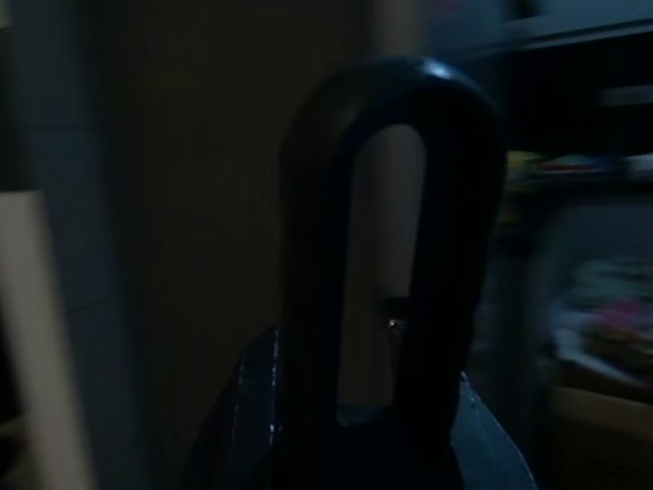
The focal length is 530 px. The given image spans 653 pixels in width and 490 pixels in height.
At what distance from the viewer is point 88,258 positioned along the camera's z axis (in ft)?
2.655

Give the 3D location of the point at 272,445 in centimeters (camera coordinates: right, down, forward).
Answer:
(-0.7, 2.5, 6.5)

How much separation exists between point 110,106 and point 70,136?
0.076 metres

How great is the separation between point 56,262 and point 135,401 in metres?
0.288

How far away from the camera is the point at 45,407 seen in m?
0.831

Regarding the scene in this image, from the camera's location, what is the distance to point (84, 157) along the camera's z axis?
0.802m

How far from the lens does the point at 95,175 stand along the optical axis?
0.817m

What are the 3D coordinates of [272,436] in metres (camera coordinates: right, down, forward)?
(-0.007, 0.024, 0.066)

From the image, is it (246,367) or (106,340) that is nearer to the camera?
(246,367)

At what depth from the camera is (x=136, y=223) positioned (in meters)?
0.817

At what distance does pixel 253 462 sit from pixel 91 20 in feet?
2.931

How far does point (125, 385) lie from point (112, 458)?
0.121 metres

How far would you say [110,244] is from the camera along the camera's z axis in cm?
84.1

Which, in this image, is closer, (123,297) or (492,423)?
(492,423)

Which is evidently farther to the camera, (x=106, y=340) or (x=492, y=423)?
(x=106, y=340)

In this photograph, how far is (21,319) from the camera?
807 millimetres

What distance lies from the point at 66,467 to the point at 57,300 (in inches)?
11.58

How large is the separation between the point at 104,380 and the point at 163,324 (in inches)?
5.48

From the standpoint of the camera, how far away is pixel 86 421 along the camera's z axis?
0.815 m

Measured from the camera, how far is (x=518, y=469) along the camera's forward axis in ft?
0.223

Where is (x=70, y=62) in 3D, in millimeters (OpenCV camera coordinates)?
(-386, -275, 789)
